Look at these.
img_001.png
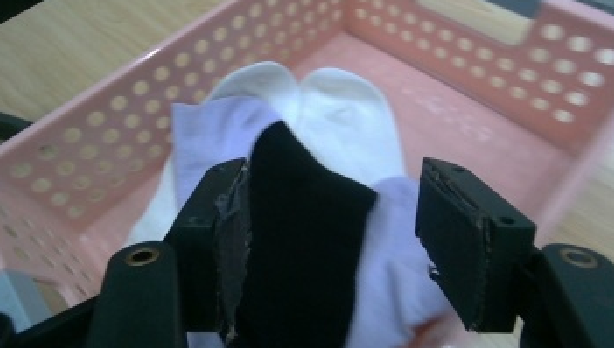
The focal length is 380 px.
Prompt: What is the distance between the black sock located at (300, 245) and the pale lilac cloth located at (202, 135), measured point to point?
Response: 3.9 inches

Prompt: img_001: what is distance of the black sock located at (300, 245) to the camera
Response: 8.0 inches

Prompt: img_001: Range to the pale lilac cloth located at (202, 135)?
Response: 9.7 inches

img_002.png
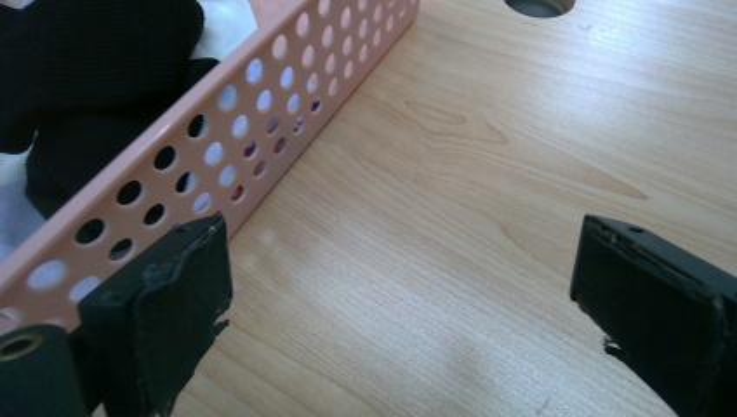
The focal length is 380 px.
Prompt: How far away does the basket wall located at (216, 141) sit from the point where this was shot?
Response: 5.4 inches

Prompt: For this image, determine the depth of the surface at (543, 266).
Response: 6.7 inches

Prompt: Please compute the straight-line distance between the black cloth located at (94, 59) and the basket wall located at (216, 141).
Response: 3.8 inches

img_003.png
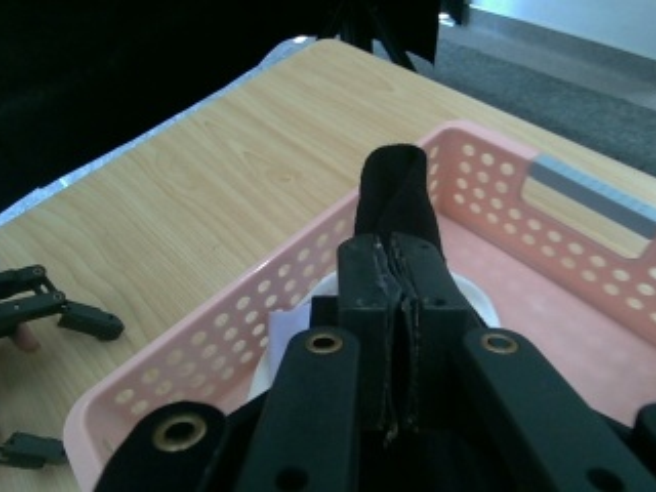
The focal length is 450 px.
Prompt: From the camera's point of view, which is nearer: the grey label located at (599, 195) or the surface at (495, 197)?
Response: The grey label located at (599, 195)

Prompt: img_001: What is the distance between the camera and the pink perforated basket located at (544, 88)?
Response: 9.2 inches

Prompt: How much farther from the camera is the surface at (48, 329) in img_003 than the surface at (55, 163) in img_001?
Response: 5.5 inches

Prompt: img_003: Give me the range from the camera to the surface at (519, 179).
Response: 11.2 inches

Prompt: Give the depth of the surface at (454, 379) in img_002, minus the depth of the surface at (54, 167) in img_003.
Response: -43.4 inches

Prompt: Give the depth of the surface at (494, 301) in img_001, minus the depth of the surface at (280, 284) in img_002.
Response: -3.8 inches

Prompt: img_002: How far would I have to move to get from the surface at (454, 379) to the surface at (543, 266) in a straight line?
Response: 2.6 inches

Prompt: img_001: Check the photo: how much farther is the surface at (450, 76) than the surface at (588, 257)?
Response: 8.4 inches

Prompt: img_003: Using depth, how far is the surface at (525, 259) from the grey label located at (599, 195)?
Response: 3.1 inches

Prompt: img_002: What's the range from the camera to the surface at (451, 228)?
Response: 7.1 inches

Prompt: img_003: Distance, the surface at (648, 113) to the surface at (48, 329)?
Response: 61.9 inches

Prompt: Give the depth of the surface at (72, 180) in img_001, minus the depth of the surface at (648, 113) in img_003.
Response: -42.0 inches

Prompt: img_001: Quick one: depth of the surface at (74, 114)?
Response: 7.8 inches

